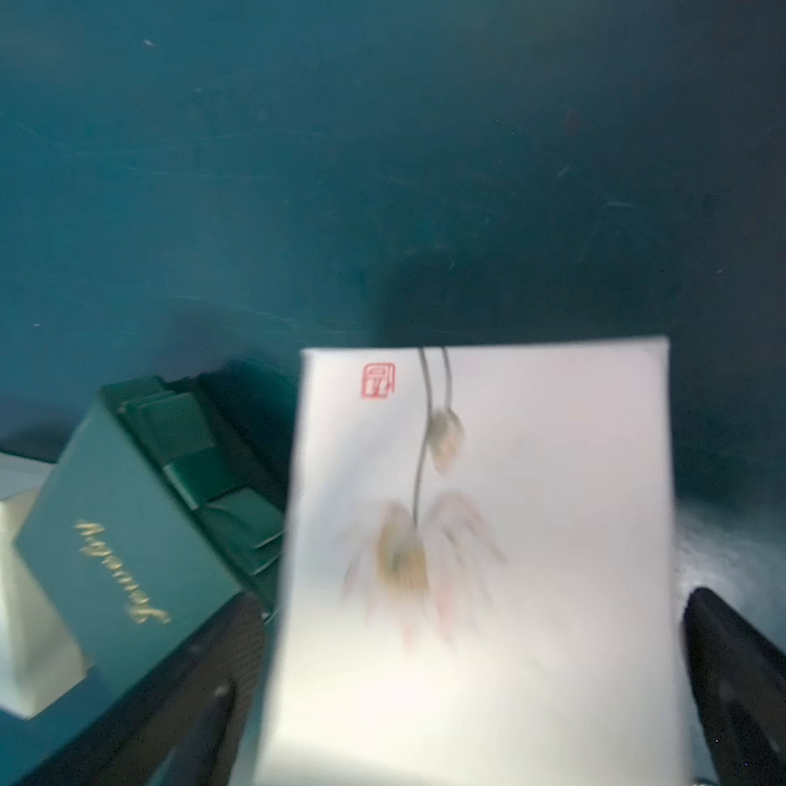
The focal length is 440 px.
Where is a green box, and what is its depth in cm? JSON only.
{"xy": [153, 525], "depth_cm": 13.4}
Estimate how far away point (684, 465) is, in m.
0.118
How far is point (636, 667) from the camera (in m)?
0.078
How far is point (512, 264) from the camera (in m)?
0.125
